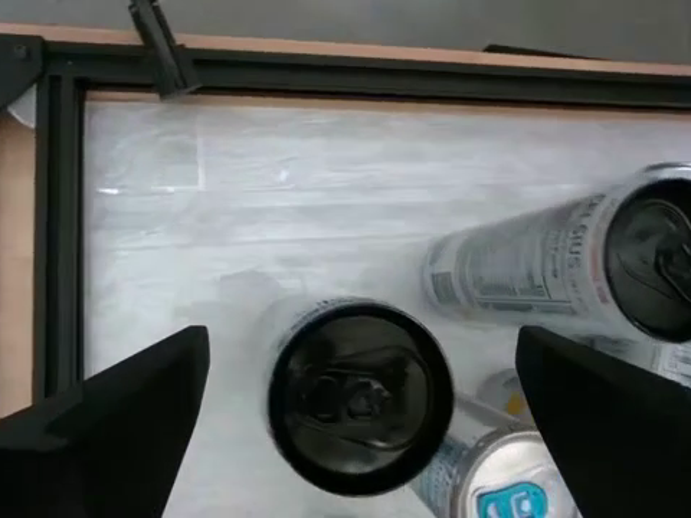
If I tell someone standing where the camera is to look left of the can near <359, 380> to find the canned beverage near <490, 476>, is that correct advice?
no

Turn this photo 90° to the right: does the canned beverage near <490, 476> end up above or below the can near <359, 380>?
below

